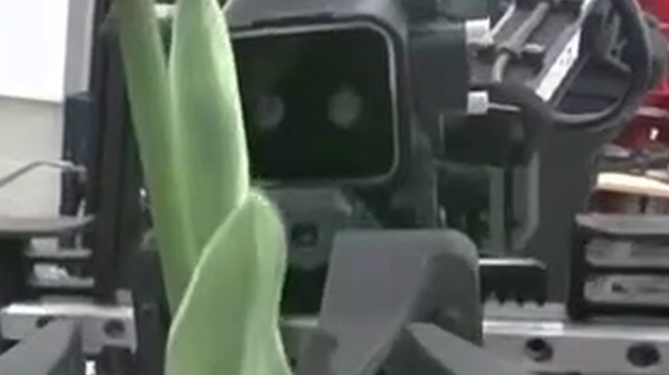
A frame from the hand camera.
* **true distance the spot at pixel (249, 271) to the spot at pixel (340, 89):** 9.3 centimeters
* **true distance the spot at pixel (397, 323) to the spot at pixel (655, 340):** 5.8 centimeters
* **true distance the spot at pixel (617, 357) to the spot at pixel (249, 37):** 10.4 centimeters
